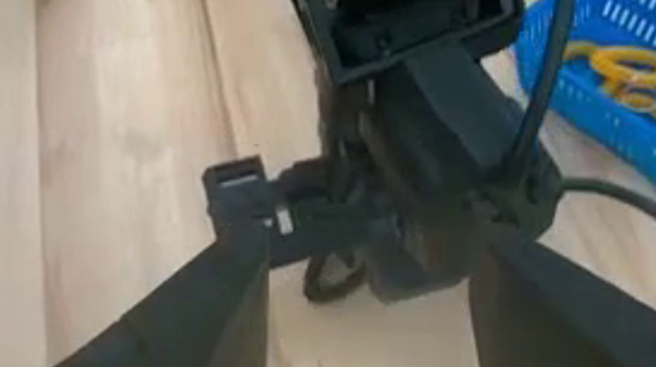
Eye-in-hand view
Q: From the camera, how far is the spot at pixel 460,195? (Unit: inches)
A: Around 11.0 inches.
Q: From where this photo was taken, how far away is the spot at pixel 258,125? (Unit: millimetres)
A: About 548 millimetres.
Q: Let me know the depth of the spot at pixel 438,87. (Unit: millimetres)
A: I'd estimate 283 millimetres.
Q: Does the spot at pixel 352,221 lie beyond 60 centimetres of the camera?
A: nope
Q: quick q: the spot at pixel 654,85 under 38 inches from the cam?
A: yep
